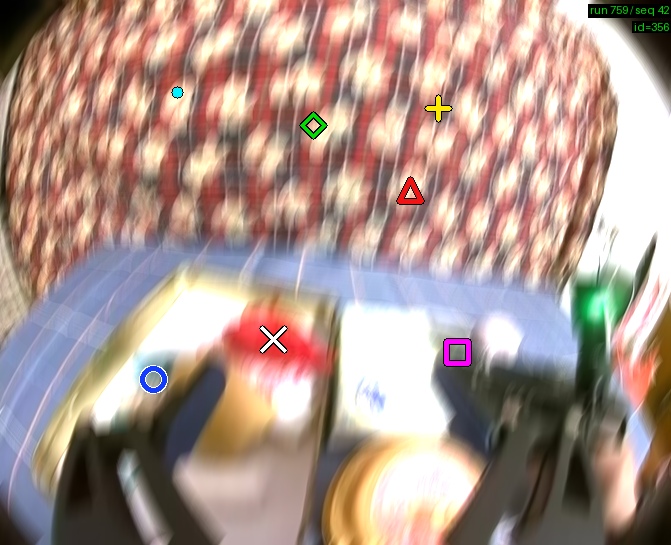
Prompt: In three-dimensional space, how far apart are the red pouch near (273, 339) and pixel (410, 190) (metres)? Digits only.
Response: 0.366

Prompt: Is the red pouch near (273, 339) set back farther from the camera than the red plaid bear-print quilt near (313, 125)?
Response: no

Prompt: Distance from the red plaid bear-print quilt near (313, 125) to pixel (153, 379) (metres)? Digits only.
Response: 0.375

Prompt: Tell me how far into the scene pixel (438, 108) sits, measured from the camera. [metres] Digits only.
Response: 0.319

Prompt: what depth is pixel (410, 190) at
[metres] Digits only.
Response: 0.410

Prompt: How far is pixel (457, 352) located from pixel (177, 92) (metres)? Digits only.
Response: 0.553

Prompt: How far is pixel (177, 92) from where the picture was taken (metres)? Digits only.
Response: 0.265

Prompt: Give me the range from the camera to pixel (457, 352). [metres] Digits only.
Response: 0.270

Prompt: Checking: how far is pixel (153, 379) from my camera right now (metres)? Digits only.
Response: 0.152

